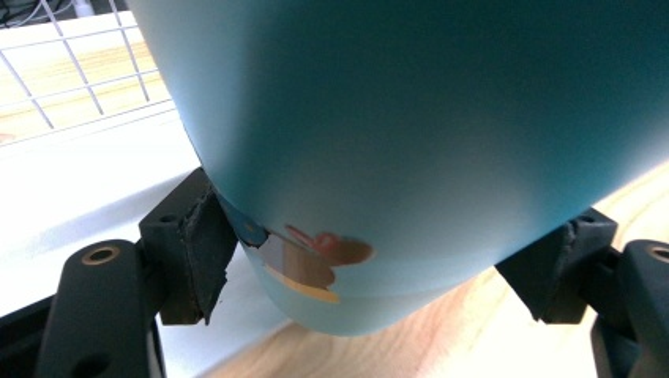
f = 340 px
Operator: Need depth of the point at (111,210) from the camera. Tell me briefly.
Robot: Along the camera's viewing axis, the point at (111,210) is 0.158 m out.
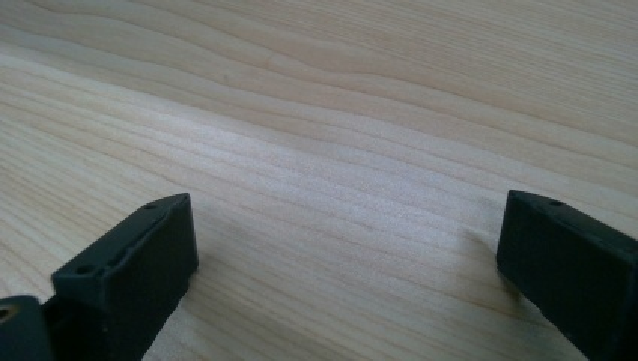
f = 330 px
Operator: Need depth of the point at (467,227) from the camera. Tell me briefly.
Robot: Along the camera's viewing axis, the point at (467,227) is 0.109 m out.
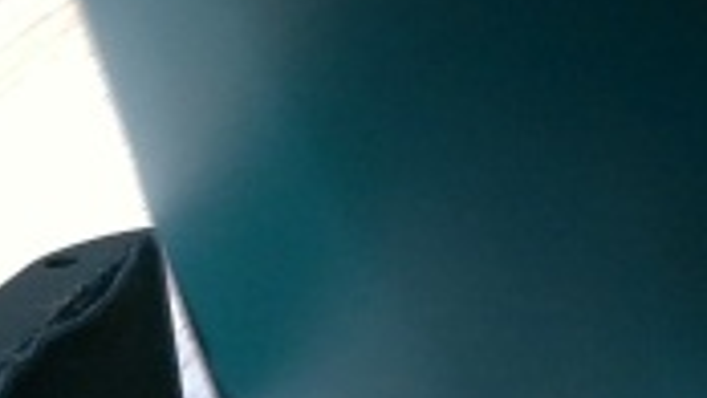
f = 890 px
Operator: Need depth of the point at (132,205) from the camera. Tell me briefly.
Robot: Along the camera's viewing axis, the point at (132,205) is 0.160 m out.
